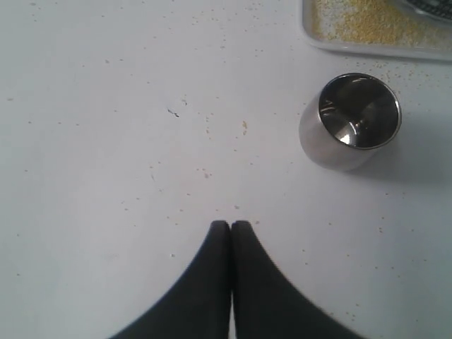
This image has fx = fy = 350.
Edge to edge, the small steel cup at (x=352, y=119) spans nine centimetres.
The real-world distance between the small steel cup at (x=352, y=119) and the tray at (x=322, y=17) is approximately thirteen centimetres.
